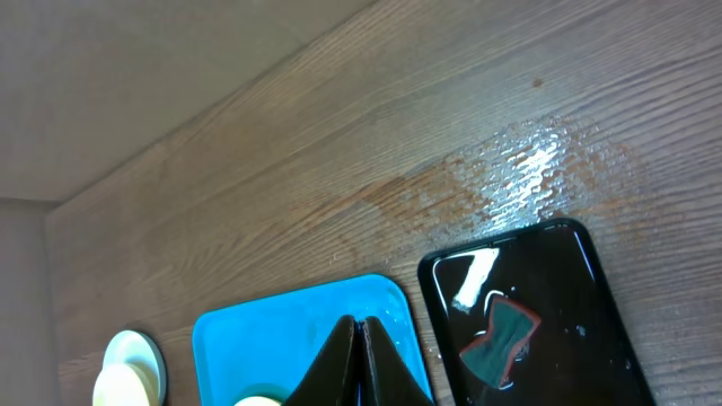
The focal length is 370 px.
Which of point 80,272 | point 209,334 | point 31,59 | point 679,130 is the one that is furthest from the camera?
point 80,272

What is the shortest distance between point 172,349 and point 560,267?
2.227 ft

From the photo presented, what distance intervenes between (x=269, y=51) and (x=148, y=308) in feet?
1.833

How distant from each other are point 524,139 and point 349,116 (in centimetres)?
24.6

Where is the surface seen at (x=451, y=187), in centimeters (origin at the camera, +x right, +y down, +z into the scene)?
(12.0, -1.7, 46.9)

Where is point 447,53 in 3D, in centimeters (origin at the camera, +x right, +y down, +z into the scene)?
(11.9, -19.6, 48.5)

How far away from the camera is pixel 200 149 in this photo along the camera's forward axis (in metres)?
0.698

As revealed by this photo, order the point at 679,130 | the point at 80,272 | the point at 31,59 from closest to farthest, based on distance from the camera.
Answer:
the point at 679,130 < the point at 31,59 < the point at 80,272

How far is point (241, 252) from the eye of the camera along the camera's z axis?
0.628 meters

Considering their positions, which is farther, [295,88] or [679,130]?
[295,88]

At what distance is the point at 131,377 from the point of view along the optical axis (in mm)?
725

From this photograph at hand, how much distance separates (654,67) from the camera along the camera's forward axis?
1.242 feet

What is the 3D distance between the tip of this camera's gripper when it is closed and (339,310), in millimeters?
450

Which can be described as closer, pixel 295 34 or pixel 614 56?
pixel 614 56

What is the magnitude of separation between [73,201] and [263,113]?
628 millimetres

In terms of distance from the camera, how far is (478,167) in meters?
0.455

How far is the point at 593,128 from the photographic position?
0.400 metres

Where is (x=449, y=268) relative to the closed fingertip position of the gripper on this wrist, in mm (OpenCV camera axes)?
(114, 50, 360)

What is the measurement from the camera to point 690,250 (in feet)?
1.163

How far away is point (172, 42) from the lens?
20.57 inches

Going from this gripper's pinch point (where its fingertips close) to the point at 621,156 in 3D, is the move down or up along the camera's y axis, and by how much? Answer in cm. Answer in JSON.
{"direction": "up", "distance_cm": 8.3}

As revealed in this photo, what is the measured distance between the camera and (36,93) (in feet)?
1.810

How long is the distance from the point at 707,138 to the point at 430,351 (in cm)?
37.2

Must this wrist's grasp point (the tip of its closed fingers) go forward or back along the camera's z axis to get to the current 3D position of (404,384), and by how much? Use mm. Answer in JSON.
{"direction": "back", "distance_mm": 35}

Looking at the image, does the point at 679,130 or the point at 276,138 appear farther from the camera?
the point at 276,138

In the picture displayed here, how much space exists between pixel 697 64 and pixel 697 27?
38 mm

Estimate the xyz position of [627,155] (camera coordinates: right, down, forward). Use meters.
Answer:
(0.286, -0.049, 0.384)
